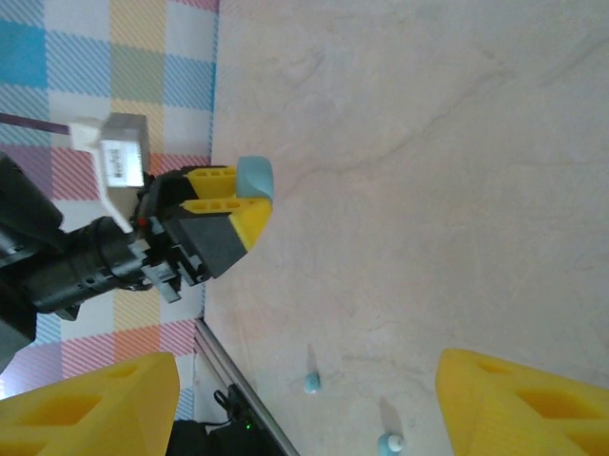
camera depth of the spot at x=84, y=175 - 63 centimeters
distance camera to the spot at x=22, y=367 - 65 centimeters
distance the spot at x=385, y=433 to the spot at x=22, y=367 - 66 centimeters
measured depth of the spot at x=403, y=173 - 30 centimeters
